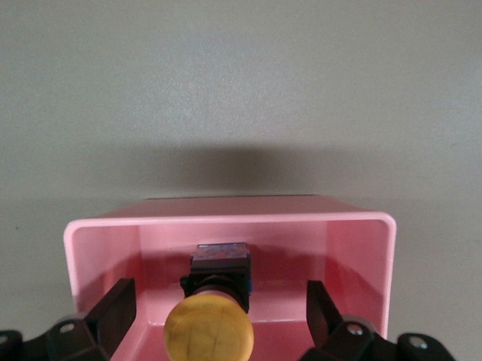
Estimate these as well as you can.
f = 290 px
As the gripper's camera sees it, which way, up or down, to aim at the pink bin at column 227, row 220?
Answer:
up
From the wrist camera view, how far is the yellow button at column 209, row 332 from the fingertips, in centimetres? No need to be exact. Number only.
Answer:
4
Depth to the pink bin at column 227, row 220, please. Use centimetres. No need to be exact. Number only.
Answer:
13
